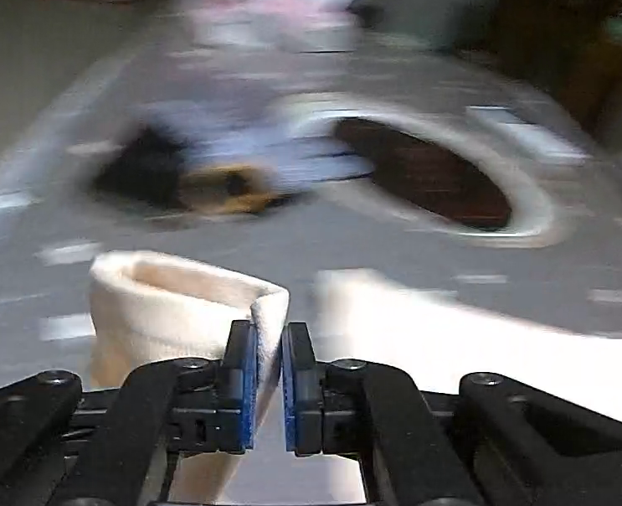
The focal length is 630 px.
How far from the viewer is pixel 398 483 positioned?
0.234ft

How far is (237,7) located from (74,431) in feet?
2.591

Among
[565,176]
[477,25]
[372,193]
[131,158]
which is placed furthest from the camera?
[477,25]

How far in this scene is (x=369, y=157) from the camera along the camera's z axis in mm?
640

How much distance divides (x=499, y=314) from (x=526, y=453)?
0.391 m

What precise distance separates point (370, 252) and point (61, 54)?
237.0 centimetres

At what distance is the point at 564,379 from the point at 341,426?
33.6 centimetres

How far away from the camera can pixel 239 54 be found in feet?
2.639

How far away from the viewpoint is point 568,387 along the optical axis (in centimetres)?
38.4

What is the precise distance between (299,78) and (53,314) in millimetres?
564

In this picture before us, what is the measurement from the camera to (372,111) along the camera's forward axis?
30.16 inches

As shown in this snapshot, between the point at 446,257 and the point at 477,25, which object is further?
the point at 477,25

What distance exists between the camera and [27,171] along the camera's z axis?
1.361 ft

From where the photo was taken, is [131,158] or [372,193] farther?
[372,193]

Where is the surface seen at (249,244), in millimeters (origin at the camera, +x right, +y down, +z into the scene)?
(-42, -6, 427)

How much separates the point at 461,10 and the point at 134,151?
461.0 cm

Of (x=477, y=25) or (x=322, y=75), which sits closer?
(x=322, y=75)

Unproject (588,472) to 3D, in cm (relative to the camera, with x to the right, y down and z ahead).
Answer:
(3.4, 2.7, 6.7)

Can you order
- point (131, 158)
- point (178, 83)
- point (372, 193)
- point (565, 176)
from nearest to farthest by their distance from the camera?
point (131, 158) < point (372, 193) < point (178, 83) < point (565, 176)

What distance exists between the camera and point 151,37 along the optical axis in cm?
77.2

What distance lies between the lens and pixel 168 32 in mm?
804

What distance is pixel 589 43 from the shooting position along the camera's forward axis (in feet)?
7.102

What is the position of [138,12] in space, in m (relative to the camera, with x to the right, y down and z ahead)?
(-0.947, -1.313, 3.158)
